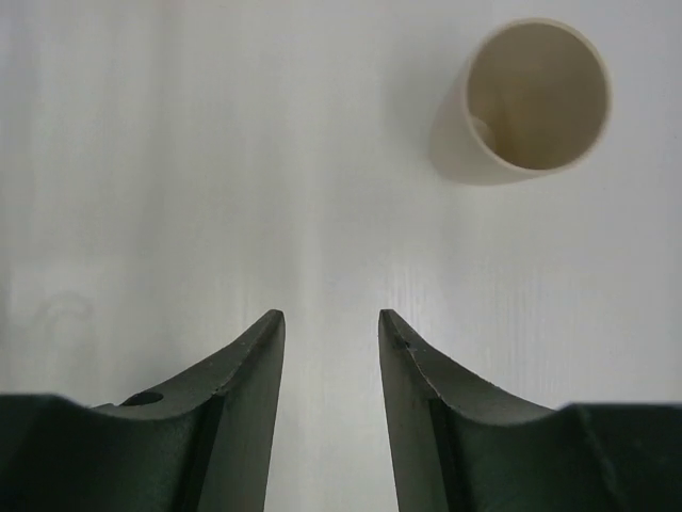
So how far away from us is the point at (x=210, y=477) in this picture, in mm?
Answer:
About 62 millimeters.
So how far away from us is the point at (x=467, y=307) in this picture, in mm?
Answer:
About 316 millimeters.
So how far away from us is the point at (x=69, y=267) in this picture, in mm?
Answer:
About 297 millimeters.
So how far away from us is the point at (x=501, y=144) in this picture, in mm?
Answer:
About 313 millimeters.
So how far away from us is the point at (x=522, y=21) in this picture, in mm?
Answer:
About 208 millimeters.
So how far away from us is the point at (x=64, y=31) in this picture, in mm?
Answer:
About 295 millimeters.
